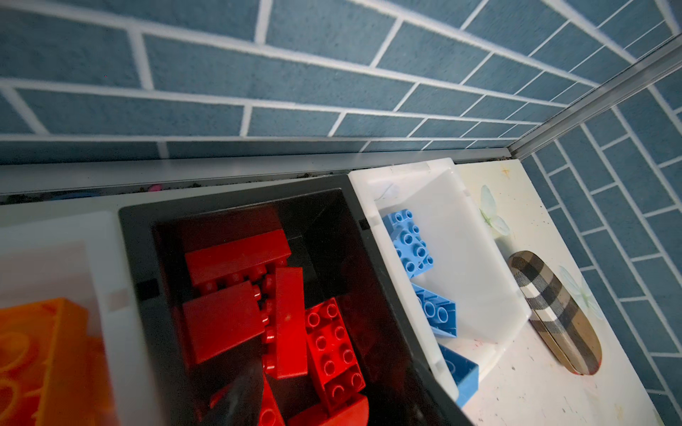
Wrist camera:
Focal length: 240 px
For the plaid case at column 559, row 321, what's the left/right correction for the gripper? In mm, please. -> Right by 278 mm
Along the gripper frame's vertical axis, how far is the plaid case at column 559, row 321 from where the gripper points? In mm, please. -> Down by 139 mm
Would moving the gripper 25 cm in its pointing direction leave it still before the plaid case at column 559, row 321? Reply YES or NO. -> NO
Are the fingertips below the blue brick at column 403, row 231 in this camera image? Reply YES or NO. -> YES
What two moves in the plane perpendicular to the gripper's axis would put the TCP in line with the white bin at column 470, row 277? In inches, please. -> Right by 5.0 in, down by 1.9 in
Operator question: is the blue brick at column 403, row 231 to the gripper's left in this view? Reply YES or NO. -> NO
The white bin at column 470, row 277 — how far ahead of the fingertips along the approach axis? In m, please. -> 0.115 m
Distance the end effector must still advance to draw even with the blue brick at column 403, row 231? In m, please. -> 0.126 m
